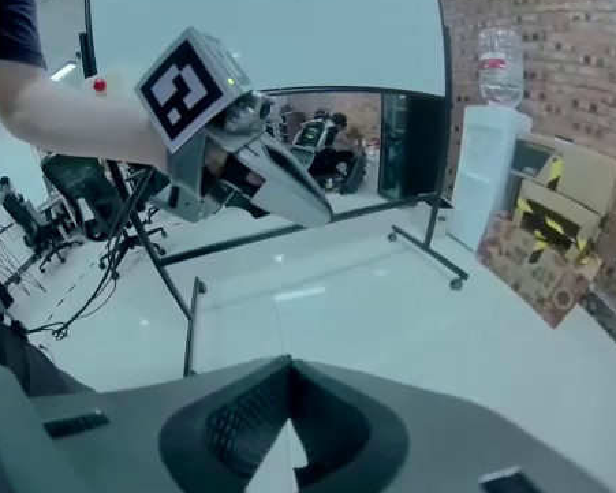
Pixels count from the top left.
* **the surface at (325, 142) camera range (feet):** 7.4
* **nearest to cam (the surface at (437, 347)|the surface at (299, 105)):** surface at (437, 347)
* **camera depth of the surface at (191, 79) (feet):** 0.3
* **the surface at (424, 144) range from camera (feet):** 4.8
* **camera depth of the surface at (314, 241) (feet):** 4.6
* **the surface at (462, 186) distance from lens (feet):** 3.7
